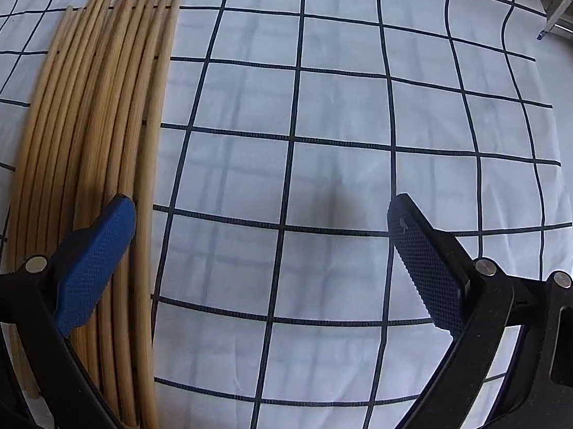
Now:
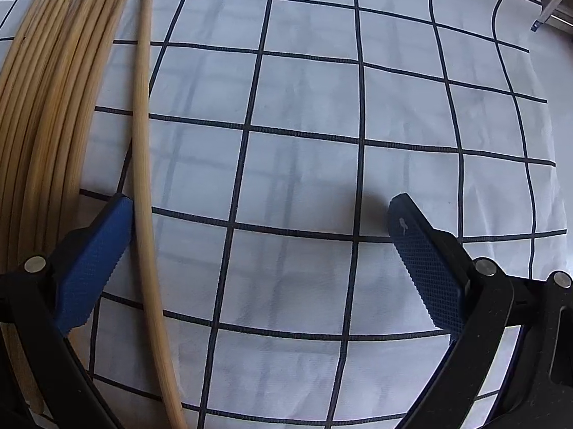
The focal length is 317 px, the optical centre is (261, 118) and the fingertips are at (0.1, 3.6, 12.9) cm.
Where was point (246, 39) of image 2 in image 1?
[282, 56]
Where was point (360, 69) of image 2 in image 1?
[388, 83]
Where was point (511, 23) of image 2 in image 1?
[518, 33]
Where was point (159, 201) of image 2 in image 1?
[212, 208]
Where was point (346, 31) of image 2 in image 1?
[372, 47]
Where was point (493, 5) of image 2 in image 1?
[502, 18]
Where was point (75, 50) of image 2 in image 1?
[116, 65]
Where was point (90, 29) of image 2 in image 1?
[130, 45]
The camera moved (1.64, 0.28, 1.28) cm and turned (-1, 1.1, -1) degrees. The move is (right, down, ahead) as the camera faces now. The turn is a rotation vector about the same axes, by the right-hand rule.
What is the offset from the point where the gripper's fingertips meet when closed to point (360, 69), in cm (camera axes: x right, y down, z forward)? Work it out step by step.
In image 1: (388, 83)
Lens distortion: too large to triangulate
Estimated depth ≈ 14.1 cm
Right of the camera ≈ 4.6 cm
Down from the camera ≈ -2.3 cm
Offset = (right, down, depth) - fingertips = (4.6, -2.3, 14.1) - (0.1, 3.6, 12.9) = (4.5, -5.9, 1.2) cm
Between the fingers? no
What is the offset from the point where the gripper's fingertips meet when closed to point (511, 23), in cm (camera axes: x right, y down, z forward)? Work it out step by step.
In image 1: (518, 33)
Lens distortion: too large to triangulate
Estimated depth ≈ 15.1 cm
Right of the camera ≈ 16.2 cm
Down from the camera ≈ -6.2 cm
Offset = (right, down, depth) - fingertips = (16.2, -6.2, 15.1) - (0.1, 3.6, 12.9) = (16.1, -9.8, 2.2) cm
Between the fingers? no
